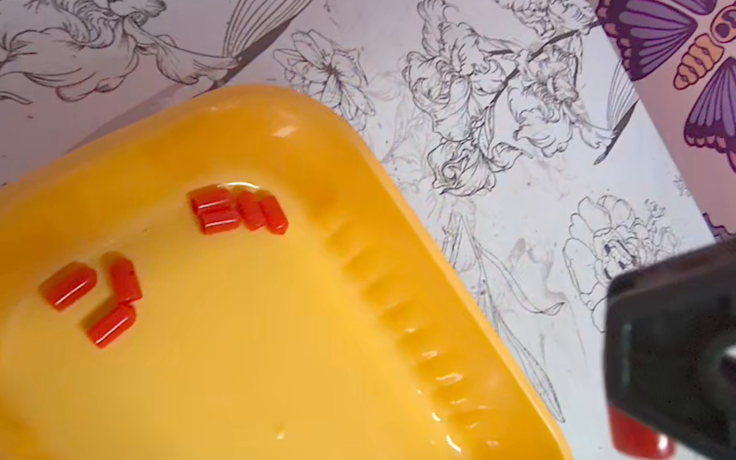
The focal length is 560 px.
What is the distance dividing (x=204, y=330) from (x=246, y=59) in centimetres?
14.0

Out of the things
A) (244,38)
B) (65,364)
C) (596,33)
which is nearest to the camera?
(65,364)

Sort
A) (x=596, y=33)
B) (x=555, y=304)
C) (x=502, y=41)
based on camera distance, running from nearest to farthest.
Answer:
(x=555, y=304) < (x=502, y=41) < (x=596, y=33)

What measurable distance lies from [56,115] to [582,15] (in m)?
0.41

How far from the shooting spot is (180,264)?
26.8 centimetres

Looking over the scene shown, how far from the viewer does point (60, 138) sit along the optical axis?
266mm

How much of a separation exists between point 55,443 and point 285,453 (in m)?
0.09

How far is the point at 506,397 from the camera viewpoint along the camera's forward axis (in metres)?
0.26

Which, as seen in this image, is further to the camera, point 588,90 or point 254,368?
point 588,90

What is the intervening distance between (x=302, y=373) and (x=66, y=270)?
107mm

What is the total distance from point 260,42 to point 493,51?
0.588 ft

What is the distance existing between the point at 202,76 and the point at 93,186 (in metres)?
0.11

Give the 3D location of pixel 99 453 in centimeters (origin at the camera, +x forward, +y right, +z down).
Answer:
(23.4, -10.1, 8.0)

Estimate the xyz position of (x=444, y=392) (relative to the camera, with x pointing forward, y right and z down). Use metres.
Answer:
(0.293, 0.041, 0.080)

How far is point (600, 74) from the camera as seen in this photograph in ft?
1.53

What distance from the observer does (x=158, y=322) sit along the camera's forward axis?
0.26 m

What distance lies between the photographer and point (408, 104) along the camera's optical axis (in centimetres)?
36.0

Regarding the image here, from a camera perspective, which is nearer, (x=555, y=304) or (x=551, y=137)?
(x=555, y=304)

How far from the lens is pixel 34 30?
0.28m

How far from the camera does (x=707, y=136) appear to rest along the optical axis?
506 mm

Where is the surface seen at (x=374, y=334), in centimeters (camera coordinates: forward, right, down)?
(29.7, 0.5, 5.1)

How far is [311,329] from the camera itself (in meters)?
0.28
